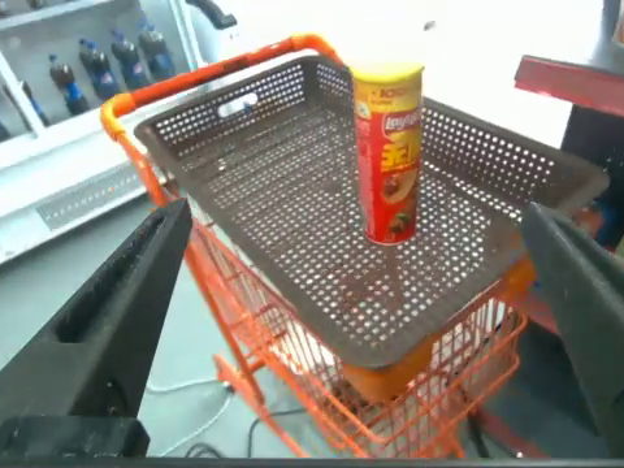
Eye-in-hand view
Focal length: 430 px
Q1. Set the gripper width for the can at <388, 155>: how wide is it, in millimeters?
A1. The can at <388, 155>: about 62 millimeters.

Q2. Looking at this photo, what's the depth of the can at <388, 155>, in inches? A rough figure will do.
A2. Approximately 17 inches.

